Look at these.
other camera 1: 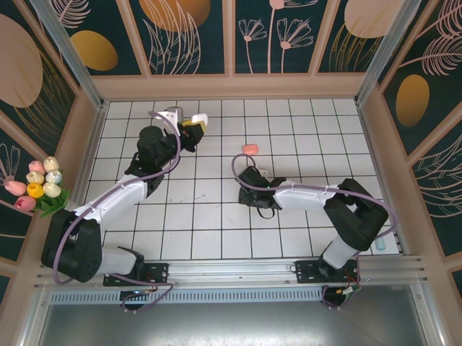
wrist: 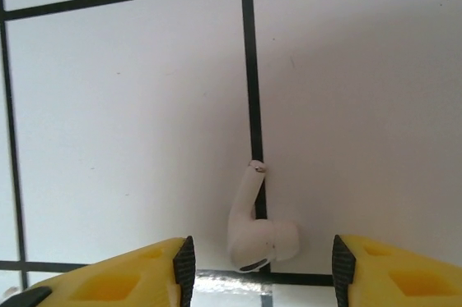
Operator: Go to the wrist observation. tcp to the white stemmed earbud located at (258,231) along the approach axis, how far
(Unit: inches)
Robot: 0.5 in.
